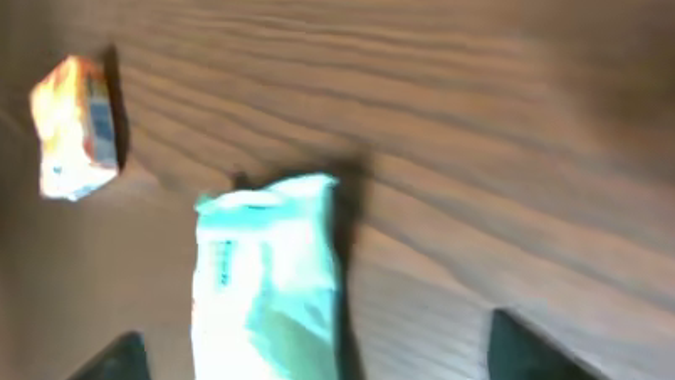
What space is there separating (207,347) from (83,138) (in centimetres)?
15.5

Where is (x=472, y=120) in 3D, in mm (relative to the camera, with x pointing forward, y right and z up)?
(195, 47, 25)

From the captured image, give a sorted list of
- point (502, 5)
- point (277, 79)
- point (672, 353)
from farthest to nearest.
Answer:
point (277, 79) > point (502, 5) > point (672, 353)

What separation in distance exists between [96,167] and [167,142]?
0.149ft

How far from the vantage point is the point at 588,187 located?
173 mm

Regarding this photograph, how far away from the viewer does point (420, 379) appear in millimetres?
203

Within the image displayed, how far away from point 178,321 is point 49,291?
0.137m

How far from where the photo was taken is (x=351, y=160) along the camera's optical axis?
0.734ft

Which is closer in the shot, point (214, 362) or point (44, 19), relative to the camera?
point (214, 362)

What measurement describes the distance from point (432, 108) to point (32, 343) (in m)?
0.327

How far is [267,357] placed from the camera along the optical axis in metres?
0.199

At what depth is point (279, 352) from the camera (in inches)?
7.90

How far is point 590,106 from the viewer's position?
174 millimetres

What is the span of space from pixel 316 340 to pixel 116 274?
16.2 cm

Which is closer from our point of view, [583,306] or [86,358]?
[583,306]

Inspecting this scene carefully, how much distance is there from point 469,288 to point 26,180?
1.112 ft

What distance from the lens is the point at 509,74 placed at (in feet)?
0.619

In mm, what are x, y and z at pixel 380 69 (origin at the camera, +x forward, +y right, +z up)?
(218, 17, 48)

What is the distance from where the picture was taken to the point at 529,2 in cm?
18.5

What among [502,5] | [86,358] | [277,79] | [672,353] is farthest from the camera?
[86,358]

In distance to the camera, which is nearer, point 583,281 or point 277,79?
point 583,281

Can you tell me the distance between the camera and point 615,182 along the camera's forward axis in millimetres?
169

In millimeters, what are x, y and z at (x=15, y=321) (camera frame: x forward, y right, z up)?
(383, -234, -96)
